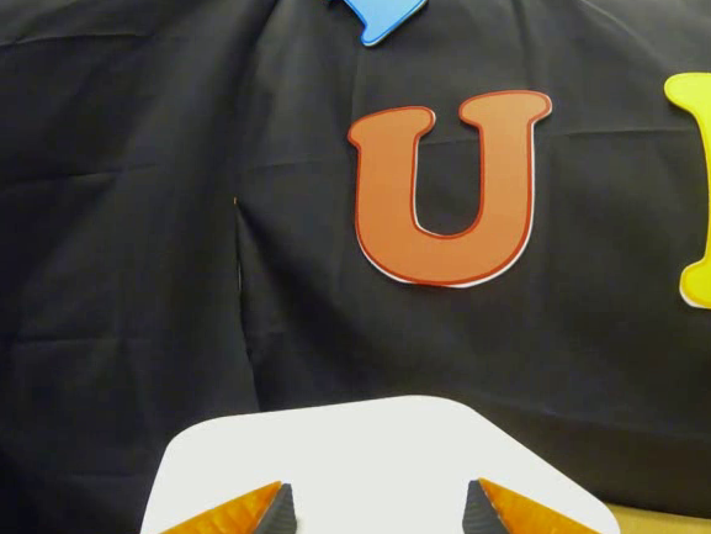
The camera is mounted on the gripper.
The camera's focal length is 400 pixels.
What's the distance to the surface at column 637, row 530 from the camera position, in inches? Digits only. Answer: 12.3
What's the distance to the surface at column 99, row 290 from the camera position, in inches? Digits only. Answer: 25.5
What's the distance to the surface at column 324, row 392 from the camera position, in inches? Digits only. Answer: 27.7
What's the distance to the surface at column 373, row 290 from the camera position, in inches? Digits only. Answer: 23.8
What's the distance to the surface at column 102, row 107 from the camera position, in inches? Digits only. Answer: 24.3
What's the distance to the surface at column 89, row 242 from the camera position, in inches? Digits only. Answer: 25.0
